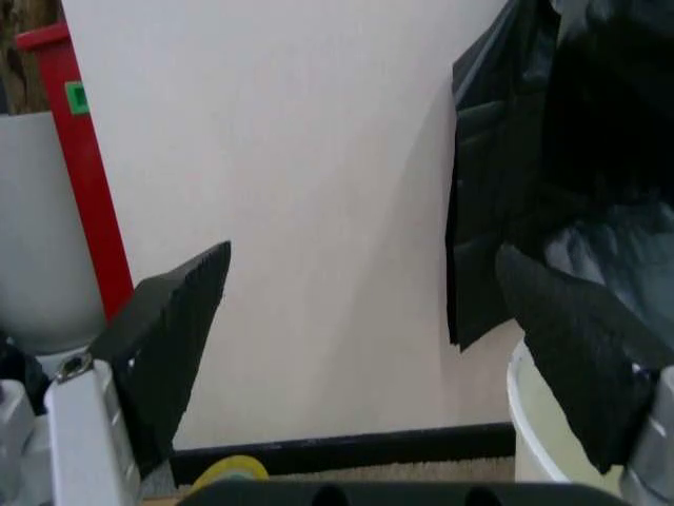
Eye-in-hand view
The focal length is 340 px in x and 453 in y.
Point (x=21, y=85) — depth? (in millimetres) approximately 733 mm
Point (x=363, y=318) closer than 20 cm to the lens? no
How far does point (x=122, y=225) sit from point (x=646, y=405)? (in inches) approximately 22.1 in
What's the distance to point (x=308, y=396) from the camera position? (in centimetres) approximately 56.8 cm
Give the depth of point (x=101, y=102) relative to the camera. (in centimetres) approximately 44.0 cm
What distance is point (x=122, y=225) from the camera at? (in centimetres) approximately 48.6 cm
